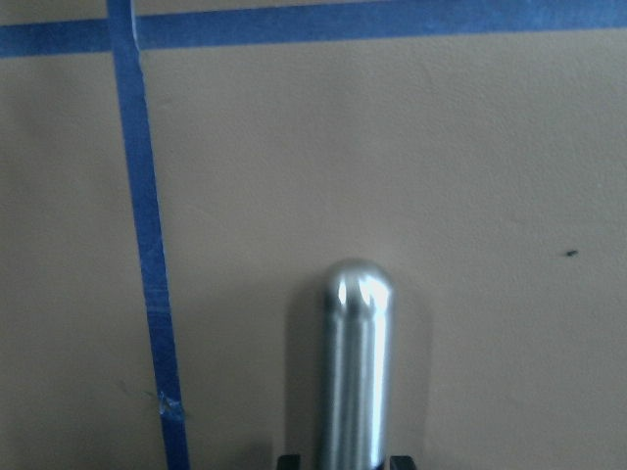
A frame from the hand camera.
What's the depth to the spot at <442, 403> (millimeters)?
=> 157 mm
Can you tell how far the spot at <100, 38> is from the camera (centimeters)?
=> 14.2 cm
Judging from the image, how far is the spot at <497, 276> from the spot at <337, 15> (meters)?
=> 0.091 m
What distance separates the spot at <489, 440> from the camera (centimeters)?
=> 15.8 cm
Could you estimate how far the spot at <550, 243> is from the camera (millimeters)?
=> 137 mm
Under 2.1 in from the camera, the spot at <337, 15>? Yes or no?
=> No
